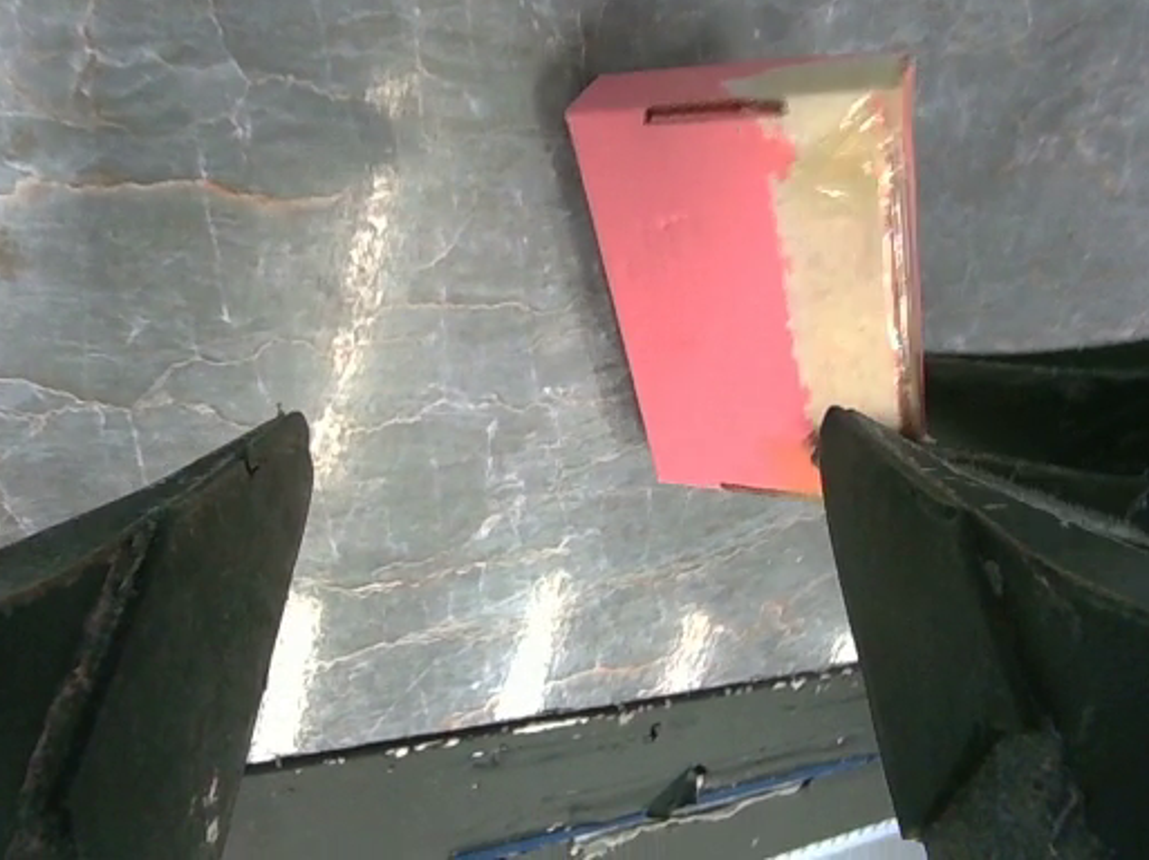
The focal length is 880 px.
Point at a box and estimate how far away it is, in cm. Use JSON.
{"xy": [749, 187], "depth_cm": 20.9}
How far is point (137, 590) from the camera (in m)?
0.088
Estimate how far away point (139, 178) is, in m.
0.198
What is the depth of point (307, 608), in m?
0.262
